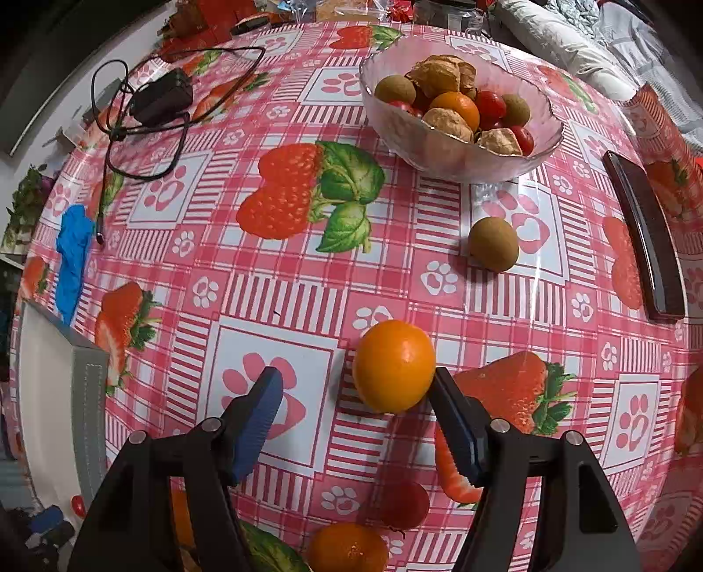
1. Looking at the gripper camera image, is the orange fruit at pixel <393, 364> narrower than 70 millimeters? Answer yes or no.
Yes
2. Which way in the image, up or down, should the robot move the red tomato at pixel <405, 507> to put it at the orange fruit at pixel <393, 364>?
up
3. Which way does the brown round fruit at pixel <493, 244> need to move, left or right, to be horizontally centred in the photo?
left
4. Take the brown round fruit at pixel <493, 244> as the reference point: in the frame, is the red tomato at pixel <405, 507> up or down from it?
down
